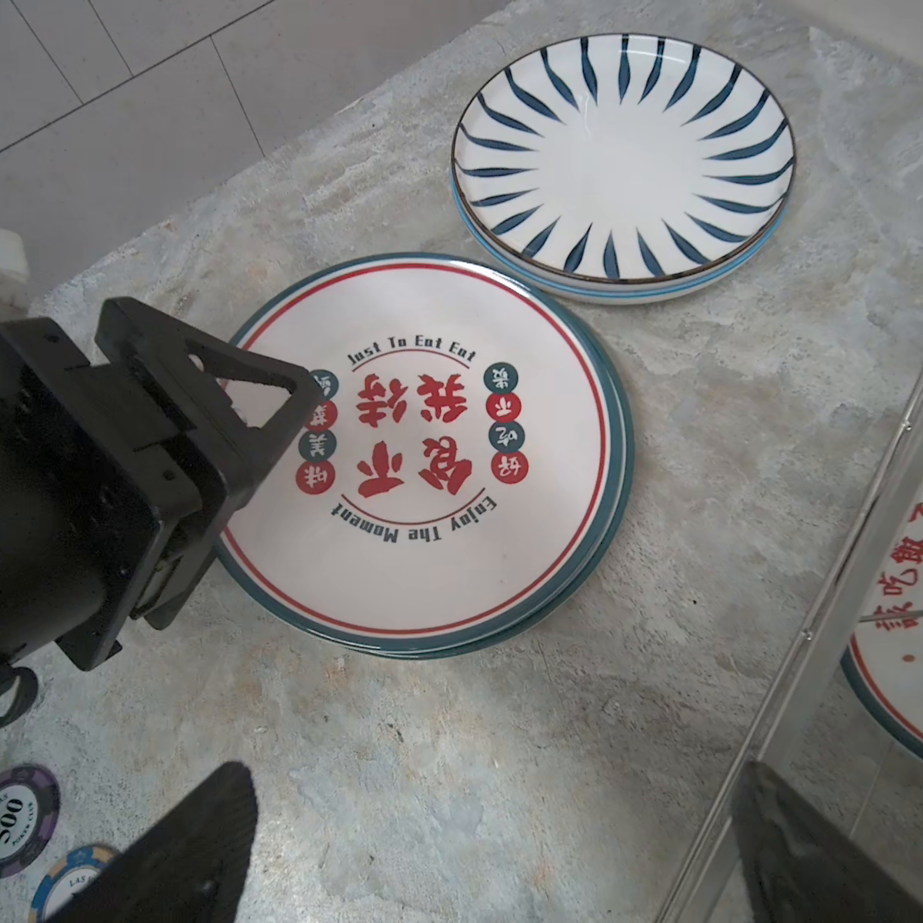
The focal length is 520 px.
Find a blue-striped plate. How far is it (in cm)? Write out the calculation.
Pixel: (622, 155)
Endpoints: (452, 168), (794, 168)
Size in the image = 794 - 452 = 342 px
Real size ~ 20.1 cm
Depth = focal length * real size / size in the image = 520 * 20.1 / 342 = 30.6 cm
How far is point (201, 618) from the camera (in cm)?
25.4
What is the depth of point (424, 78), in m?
0.399
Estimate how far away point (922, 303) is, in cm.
29.1
